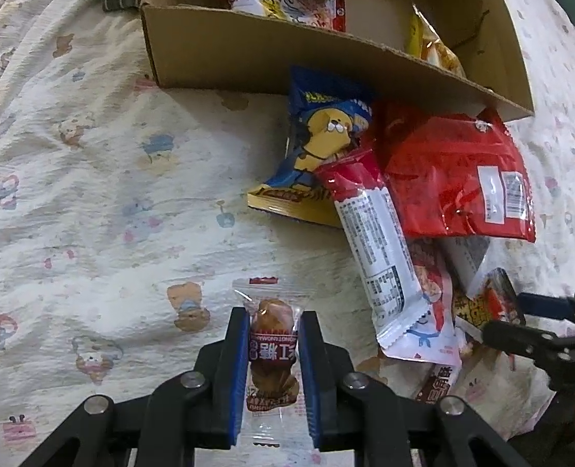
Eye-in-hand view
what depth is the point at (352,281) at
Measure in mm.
190 millimeters
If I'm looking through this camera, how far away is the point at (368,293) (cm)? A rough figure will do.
16 centimeters
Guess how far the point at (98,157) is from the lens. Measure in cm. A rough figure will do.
16 centimeters
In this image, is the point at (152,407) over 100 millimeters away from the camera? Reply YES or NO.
NO
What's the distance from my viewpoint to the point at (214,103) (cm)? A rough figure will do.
19 centimeters
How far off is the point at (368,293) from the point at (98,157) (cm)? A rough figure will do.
17 centimeters
